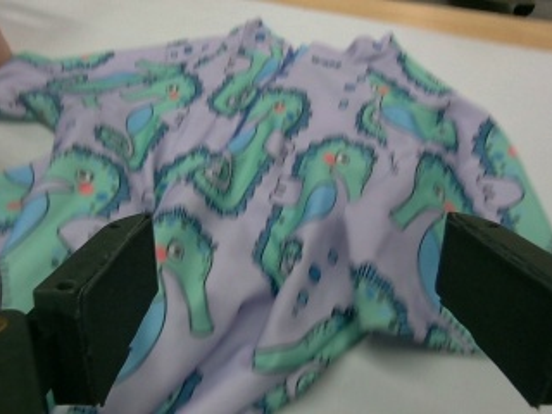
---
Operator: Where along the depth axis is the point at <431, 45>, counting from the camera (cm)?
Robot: Its depth is about 31.5 cm.
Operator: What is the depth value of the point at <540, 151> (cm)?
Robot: I'd estimate 22.9 cm.
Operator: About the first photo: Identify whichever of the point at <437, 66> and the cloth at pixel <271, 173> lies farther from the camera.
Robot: The point at <437, 66> is further away.
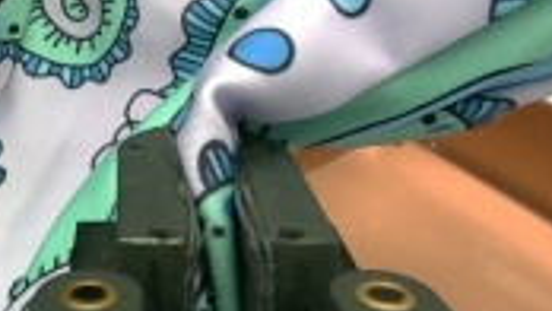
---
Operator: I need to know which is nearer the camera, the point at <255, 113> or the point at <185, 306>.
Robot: The point at <185, 306> sits closer.
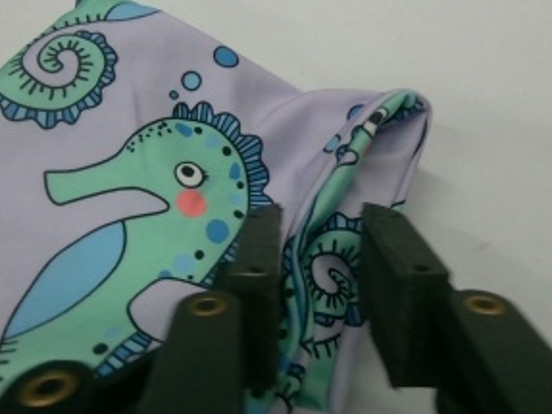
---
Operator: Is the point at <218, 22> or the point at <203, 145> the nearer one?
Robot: That would be the point at <203, 145>.
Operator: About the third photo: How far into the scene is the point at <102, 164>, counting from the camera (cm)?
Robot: Approximately 10.7 cm.
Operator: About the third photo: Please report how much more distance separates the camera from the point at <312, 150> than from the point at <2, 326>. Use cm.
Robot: Depth difference is 2.3 cm.
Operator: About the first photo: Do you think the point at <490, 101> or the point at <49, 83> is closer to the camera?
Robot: Looks like the point at <490, 101>.
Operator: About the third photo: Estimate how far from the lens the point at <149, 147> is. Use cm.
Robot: Close to 11.1 cm.
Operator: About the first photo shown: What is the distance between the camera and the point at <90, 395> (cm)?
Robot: It's about 6.7 cm away.
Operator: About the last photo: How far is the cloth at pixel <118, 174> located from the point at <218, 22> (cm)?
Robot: Estimated: 11.2 cm.
